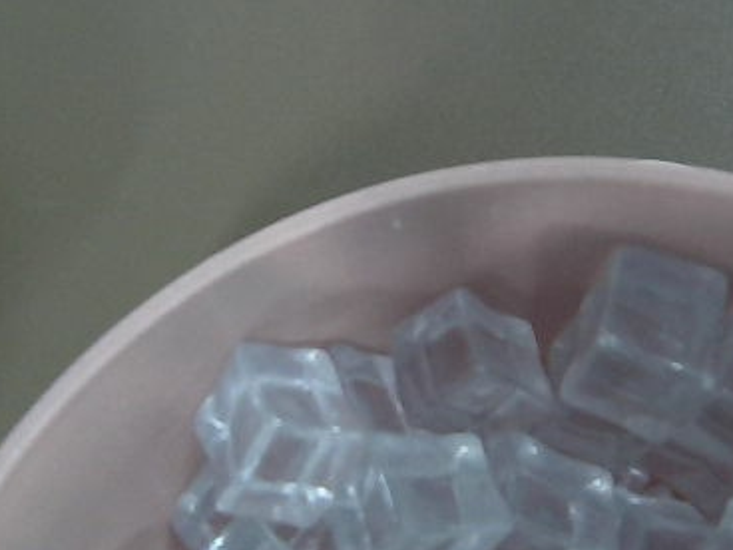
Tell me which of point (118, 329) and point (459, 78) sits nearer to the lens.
point (118, 329)
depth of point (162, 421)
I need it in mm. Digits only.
161
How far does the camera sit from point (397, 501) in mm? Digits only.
161
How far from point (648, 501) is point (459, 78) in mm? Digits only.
129
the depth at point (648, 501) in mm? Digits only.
166
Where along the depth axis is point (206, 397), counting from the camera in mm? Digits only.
165
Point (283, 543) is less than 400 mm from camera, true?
Yes.
